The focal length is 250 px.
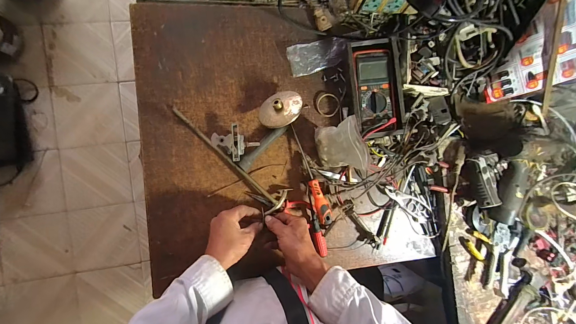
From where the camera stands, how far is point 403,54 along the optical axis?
555 mm

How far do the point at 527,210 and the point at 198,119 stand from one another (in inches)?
31.53

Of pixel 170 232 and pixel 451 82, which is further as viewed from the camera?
pixel 451 82

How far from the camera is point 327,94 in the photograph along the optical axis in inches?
21.83

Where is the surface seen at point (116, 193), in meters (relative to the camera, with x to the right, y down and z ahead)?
(-0.834, 0.154, 1.216)

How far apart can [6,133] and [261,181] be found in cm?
120.1

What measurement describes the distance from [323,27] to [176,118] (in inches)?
14.44

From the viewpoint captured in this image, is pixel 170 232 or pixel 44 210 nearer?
pixel 170 232

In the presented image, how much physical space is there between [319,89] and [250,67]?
15.7 cm

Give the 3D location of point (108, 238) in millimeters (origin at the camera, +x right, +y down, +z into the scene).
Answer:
(-859, 367, 1197)

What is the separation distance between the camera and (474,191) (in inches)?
22.03

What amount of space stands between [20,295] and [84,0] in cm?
138.7

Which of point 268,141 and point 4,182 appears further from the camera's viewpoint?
point 4,182

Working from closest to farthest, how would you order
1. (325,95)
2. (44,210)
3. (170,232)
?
(170,232), (325,95), (44,210)

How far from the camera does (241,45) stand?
531 millimetres

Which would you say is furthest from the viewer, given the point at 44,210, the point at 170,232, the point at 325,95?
the point at 44,210

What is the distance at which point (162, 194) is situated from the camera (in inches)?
19.65

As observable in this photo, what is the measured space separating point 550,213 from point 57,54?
188.4cm

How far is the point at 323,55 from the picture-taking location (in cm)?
55.6

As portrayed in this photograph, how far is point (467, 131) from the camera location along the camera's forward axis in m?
0.576

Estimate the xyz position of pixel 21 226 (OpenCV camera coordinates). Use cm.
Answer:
(-117.5, 28.4, 110.2)

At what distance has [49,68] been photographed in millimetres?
1138

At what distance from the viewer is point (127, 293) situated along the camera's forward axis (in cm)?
121.0
